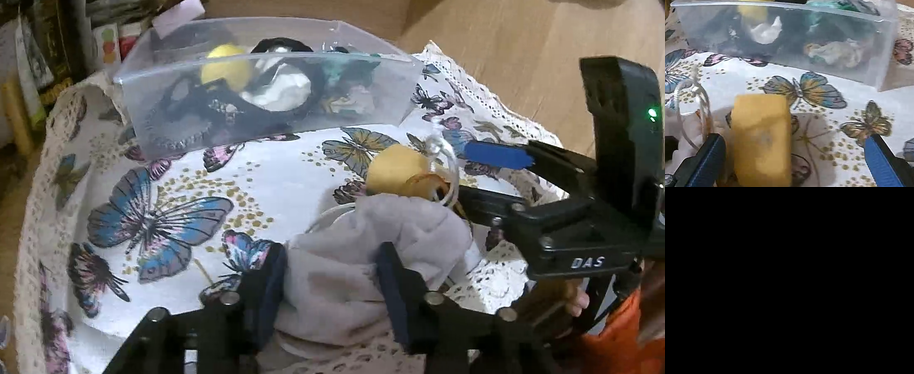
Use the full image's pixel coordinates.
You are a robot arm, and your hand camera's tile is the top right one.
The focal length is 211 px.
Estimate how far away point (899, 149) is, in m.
0.14
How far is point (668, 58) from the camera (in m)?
0.25
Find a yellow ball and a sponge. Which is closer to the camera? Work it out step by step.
Yellow ball: at (753, 10), depth ~ 18.8 cm
Sponge: at (762, 144), depth ~ 11.8 cm
Depths: 11.8 < 18.8
Closer: sponge
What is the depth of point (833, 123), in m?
0.17
